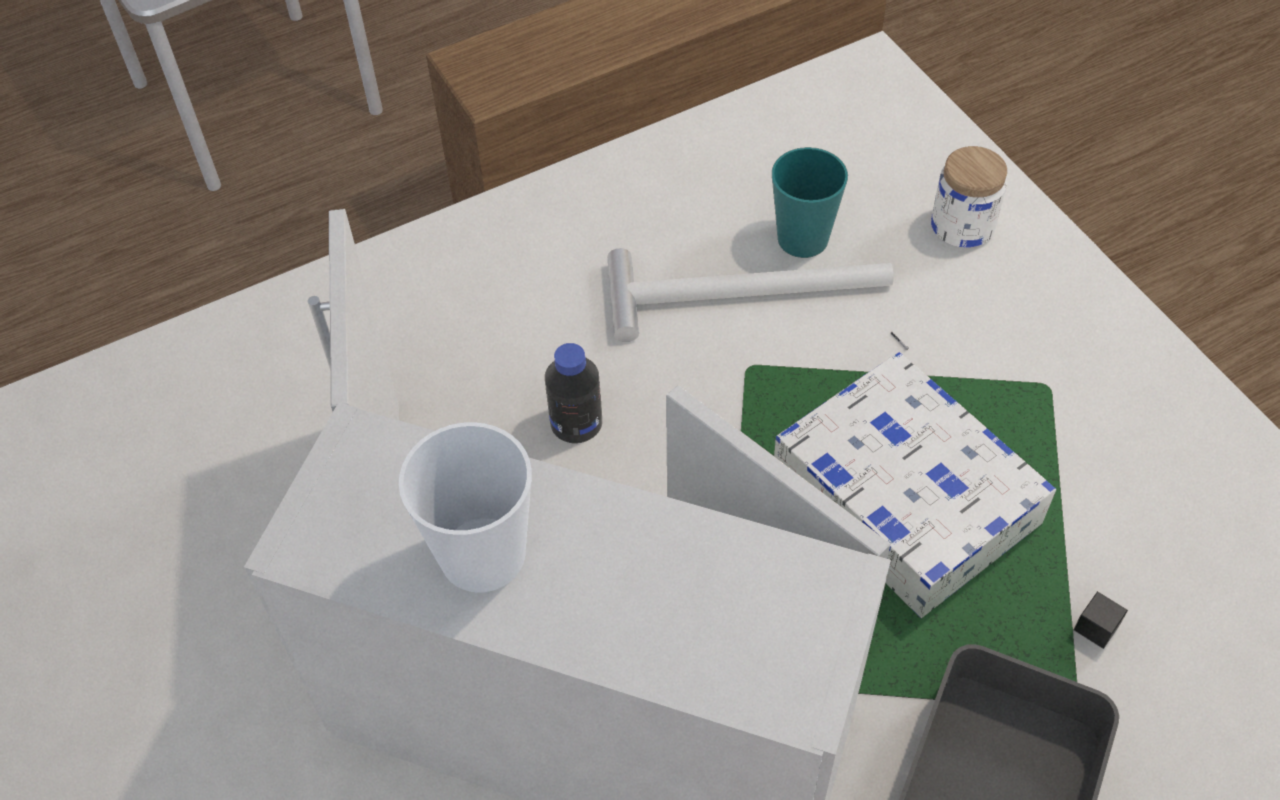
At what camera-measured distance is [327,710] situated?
48.38 inches

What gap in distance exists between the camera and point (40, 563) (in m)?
1.391

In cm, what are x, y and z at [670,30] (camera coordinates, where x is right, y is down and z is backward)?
(5.4, -64.8, -252.2)

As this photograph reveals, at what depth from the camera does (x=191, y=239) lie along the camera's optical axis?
2886mm

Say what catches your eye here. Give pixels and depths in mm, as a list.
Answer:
- block (1100, 619): 1295 mm
- box (918, 478): 1348 mm

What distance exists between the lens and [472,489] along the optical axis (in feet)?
3.388

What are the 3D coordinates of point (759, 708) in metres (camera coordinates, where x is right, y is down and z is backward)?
(0.081, 0.208, -0.971)

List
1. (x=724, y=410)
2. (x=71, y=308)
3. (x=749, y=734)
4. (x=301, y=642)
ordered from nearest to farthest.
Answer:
(x=749, y=734) → (x=301, y=642) → (x=724, y=410) → (x=71, y=308)

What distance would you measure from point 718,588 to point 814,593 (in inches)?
2.68

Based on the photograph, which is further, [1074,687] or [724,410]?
[724,410]

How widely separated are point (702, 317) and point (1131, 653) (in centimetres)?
55.2

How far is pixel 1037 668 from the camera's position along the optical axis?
1.235m

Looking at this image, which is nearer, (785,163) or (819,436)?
(819,436)

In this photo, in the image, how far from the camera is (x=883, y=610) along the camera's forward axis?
134.0 centimetres

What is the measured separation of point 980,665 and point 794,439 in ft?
0.891

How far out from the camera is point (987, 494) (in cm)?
133.7

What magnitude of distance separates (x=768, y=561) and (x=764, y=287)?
565mm

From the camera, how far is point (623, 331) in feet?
4.979
